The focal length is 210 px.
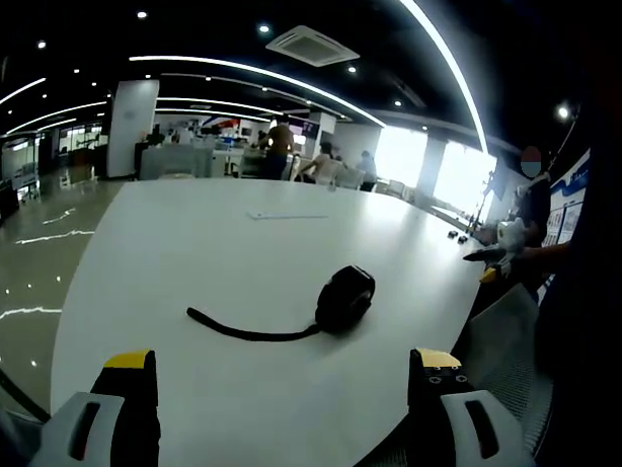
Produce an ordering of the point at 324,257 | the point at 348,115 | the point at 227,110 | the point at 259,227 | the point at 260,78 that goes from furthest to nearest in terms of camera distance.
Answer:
the point at 348,115
the point at 227,110
the point at 260,78
the point at 259,227
the point at 324,257

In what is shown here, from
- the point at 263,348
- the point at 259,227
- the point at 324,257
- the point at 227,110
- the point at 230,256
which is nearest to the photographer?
the point at 263,348

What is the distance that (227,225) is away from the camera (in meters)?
0.528

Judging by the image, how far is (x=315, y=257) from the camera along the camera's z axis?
47.8 cm

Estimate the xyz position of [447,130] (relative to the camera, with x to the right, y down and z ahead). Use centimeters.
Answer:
(353.3, -269.8, 425.3)

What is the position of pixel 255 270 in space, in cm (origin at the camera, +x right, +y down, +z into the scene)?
(-9.9, 6.7, 37.4)

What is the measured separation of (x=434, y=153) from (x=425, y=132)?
0.661 meters

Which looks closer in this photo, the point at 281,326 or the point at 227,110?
the point at 281,326

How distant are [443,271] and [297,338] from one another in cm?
55.8

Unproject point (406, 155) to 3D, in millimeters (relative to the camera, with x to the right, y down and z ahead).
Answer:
(2668, -2181, 5279)

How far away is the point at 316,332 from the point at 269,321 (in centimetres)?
6.6

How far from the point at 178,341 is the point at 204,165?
44.96 inches

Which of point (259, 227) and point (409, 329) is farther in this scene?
point (259, 227)

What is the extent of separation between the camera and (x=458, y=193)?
4.269 meters

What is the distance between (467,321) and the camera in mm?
367

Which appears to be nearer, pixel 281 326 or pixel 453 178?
pixel 281 326

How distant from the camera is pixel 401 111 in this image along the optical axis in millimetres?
4937

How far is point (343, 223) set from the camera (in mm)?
775

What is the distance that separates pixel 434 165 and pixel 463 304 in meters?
5.447

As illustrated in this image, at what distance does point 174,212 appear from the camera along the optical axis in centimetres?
53.3

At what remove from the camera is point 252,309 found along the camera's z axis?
28.4cm

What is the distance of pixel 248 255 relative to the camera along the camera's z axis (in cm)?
41.7

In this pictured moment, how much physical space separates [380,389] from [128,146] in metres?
5.849
